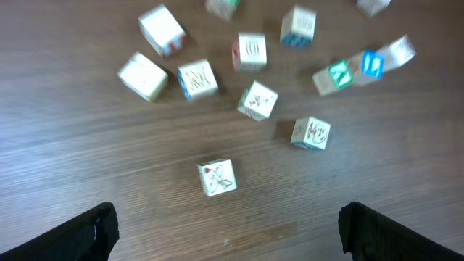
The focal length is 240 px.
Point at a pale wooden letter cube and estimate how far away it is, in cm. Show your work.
Pixel: (216, 170)
Endpoints: (213, 161), (221, 193)
Span in pixels = √((221 - 213)² + (193 - 161)²) = 33 px
True span ≈ 3.3 cm
Distance from the camera = focal length × true span / span in pixels = 240 × 3.3 / 33 = 24.0 cm
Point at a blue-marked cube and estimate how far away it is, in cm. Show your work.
Pixel: (299, 22)
Endpoints: (282, 24), (314, 29)
Span in pixels = √((314 - 282)² + (29 - 24)²) = 32 px
True span ≈ 3.8 cm
Distance from the camera = focal length × true span / span in pixels = 240 × 3.8 / 32 = 28.5 cm
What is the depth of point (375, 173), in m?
0.31
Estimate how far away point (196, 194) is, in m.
0.25
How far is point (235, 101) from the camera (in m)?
0.27
